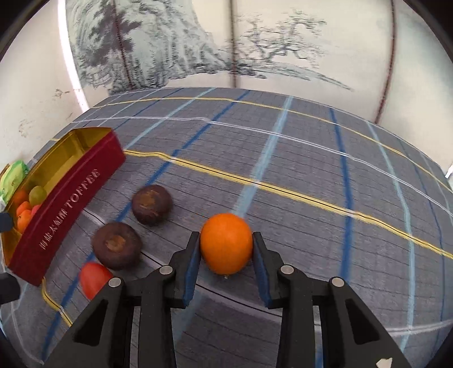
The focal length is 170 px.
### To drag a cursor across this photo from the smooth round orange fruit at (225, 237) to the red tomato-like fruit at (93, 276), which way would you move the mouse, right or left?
left

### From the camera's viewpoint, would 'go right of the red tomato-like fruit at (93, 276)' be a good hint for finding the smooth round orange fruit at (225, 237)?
yes

